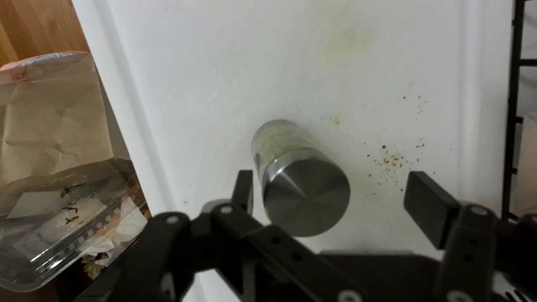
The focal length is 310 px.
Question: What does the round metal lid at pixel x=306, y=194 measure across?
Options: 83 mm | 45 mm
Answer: 45 mm

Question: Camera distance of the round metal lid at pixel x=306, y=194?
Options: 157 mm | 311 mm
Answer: 157 mm

